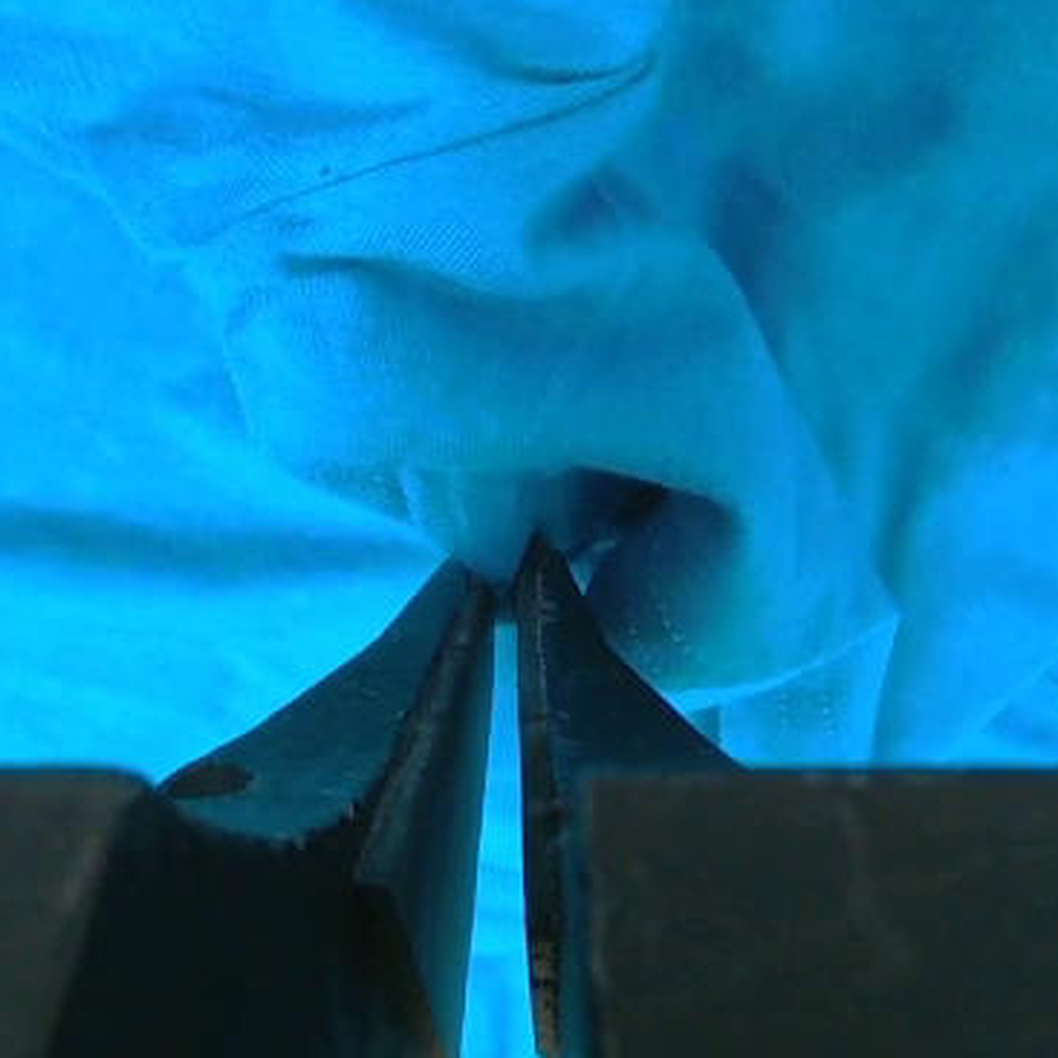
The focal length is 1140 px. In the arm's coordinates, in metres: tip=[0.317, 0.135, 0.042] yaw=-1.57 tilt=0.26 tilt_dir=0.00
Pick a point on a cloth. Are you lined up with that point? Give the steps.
Cloth: at (198, 189)
Where the gripper would land: (507, 549)
Error right in the picture ≈ -0.037 m
Error up in the picture ≈ 0.045 m
Picture right, in the arm's axes = (cos(yaw), sin(yaw)) = (cos(-1.57), sin(-1.57)) = (0.001, -1.000)
Picture up, in the arm's axes = (-sin(yaw), cos(yaw)) = (1.000, 0.001)
Move = error right × picture right + error up × picture up = -0.037 × (0.001, -1.000) + 0.045 × (1.000, 0.001) = (0.045, 0.037) m
Goal = tip + move = (0.317, 0.135) + (0.045, 0.037) = (0.362, 0.172) m
Distance to move = √(0.045² + 0.037²) = 0.058 m
Lined up (within 0.02 m)? 0.058 ≥ 0.02, so no
